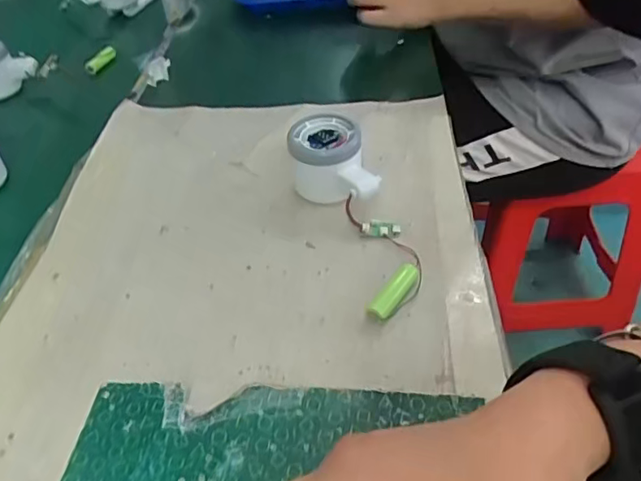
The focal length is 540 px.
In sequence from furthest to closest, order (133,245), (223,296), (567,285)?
(567,285), (133,245), (223,296)

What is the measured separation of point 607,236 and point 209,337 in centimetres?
111.0

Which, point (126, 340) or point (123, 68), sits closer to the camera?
point (126, 340)

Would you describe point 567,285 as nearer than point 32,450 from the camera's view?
No

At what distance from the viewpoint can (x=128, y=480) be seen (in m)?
0.29

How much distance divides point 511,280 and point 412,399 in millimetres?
850

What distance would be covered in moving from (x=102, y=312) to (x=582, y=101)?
0.68 meters

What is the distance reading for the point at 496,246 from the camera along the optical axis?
3.399 feet

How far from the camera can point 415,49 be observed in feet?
2.18

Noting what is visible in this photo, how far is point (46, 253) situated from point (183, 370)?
16.7cm

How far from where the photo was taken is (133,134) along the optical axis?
53.8cm

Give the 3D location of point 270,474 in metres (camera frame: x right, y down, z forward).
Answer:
(-0.026, 0.123, 0.285)

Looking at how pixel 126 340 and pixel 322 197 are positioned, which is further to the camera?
pixel 322 197

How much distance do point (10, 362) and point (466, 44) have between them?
0.67 m

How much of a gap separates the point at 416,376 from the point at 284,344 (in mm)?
85

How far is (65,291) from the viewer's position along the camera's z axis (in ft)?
1.28

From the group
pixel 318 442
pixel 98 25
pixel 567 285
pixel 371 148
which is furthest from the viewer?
pixel 567 285

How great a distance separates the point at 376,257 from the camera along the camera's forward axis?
1.308 feet

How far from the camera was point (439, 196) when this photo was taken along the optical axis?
45.3 cm

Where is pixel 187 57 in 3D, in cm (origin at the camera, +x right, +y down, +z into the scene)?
(-19.4, -26.7, 78.8)

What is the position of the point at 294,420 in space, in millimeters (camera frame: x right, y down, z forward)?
(-15, 102, 305)

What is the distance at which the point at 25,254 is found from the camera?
424mm

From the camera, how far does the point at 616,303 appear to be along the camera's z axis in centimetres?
112.2
